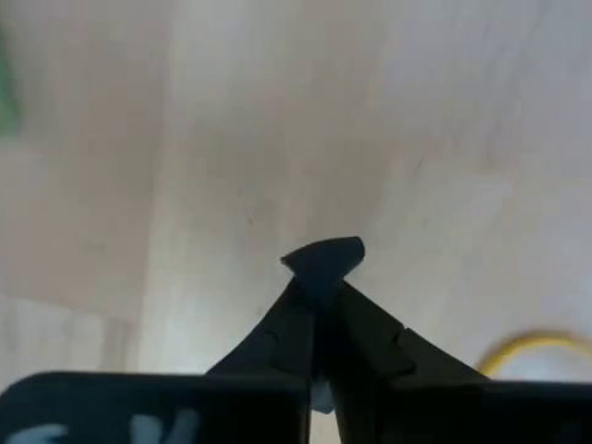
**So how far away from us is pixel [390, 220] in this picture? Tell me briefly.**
About 116 mm from the camera.

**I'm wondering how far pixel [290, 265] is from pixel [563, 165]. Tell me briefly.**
About 77 mm, straight-line.

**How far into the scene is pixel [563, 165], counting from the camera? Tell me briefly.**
109 mm.

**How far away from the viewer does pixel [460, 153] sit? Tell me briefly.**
Approximately 108 mm.

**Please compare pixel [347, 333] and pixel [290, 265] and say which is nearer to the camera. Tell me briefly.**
Pixel [347, 333] sits closer.

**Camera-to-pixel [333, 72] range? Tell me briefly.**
I'd say 99 mm.

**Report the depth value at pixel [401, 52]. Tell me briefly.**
Around 97 mm.

